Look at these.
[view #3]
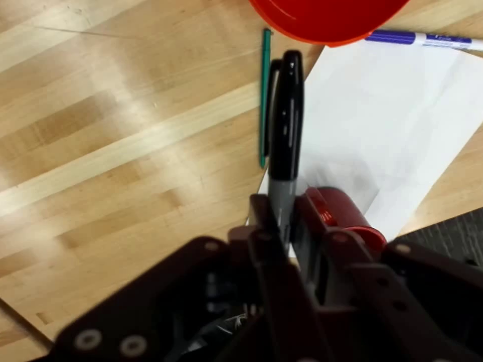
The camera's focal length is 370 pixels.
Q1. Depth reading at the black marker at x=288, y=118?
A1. It's roughly 149 mm from the lens.

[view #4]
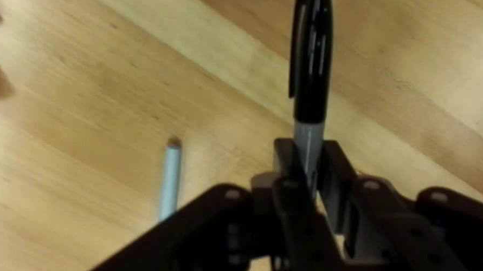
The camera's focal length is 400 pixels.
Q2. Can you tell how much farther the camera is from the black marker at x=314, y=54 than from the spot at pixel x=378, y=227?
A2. About 40 mm.

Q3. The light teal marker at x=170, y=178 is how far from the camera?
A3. Approximately 209 mm.

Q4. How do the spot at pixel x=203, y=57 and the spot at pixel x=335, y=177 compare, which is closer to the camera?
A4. The spot at pixel x=335, y=177 sits closer.

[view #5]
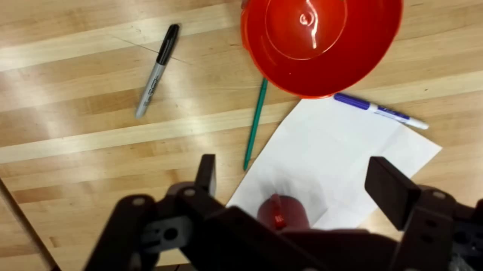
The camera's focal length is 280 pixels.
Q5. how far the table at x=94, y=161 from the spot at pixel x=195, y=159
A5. Close to 158 mm.

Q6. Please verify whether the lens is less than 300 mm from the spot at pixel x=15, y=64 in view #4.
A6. yes

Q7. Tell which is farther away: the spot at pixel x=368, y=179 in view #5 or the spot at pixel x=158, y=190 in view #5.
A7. My answer is the spot at pixel x=158, y=190 in view #5.

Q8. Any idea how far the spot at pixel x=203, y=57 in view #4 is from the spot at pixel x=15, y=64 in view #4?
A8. I'd say 92 mm.

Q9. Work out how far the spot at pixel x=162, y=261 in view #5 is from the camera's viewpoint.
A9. Roughly 529 mm from the viewpoint.

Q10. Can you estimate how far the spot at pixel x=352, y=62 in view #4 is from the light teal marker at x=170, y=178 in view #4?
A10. 112 mm

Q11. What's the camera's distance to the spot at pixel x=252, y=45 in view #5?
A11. 271 mm or so.

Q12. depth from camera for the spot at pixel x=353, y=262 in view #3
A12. I'd say 111 mm.

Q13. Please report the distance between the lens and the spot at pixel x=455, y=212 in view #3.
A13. Looks like 501 mm.

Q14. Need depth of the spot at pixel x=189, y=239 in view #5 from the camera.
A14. The spot at pixel x=189, y=239 in view #5 sits about 115 mm away.

